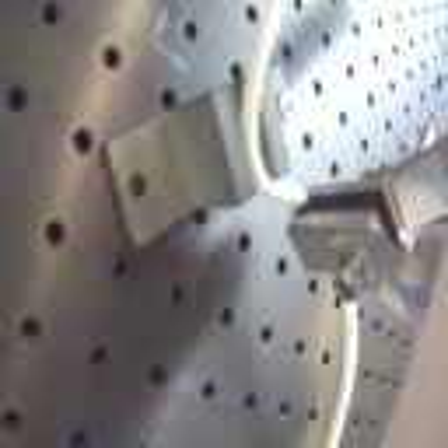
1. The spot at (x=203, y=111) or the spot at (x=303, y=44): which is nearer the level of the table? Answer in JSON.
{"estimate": "spot at (x=303, y=44)"}
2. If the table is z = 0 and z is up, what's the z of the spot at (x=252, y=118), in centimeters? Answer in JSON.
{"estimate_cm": 3.3}
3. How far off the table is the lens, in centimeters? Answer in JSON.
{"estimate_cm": 12.0}
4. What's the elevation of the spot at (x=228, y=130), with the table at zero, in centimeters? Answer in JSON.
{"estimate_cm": 2.8}
